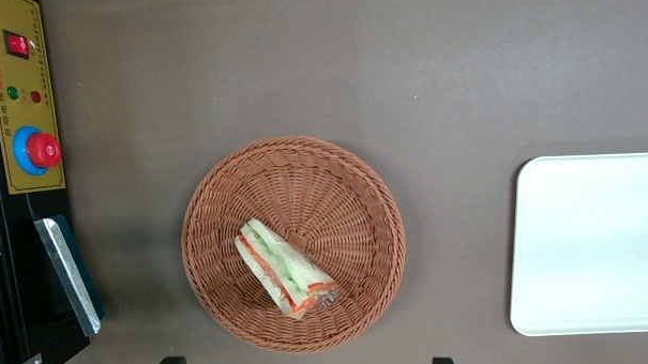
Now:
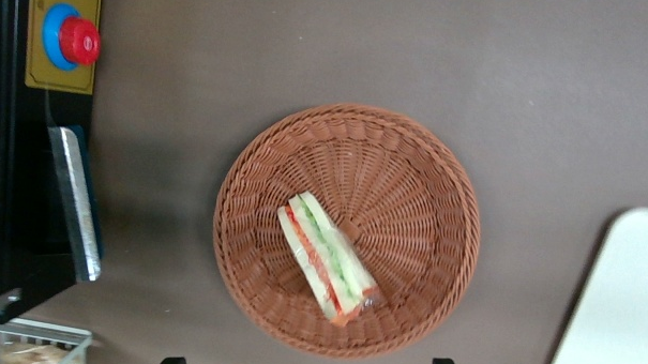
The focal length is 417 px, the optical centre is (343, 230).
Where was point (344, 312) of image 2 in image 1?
[297, 305]
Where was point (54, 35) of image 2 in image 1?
[22, 151]
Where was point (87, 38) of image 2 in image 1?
[48, 146]
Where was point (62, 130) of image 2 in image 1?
[45, 220]
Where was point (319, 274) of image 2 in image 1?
[273, 281]
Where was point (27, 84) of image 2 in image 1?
[10, 192]
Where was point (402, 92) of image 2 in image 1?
[308, 118]
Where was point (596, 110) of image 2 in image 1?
[470, 88]
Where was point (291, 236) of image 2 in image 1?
[247, 257]
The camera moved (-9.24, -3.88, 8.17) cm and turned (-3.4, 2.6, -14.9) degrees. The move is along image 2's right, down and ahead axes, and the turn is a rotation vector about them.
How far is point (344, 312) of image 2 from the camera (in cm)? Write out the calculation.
In image 1: (297, 305)
Lens distortion: small
Corrected for the turn = (297, 305) rotated by (3.4, -2.6, 14.9) degrees = (264, 264)
Parallax in x = 264 - 344 = -80 px
Pixels from centre = 264 - 343 = -79 px
Depth = (focal length * move right - pixels from centre * move ahead) / parallax = (417 * (-9.24) - (-79) * 8.17) / (-80) = (-3853.08 - (-645.43)) / (-80) = -3207.65 / (-80) = 40.1 cm
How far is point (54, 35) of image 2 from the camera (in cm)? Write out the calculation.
In image 1: (22, 151)
Lens distortion: small
Corrected for the turn = (22, 151) rotated by (3.4, -2.6, 14.9) degrees = (21, 34)
Parallax in x = 21 - 54 = -33 px
Pixels from centre = 21 - 343 = -322 px
Depth = (focal length * move right - pixels from centre * move ahead) / parallax = (417 * (-9.24) - (-322) * 8.17) / (-33) = (-3853.08 - (-2630.74)) / (-33) = -1222.34 / (-33) = 37.0 cm
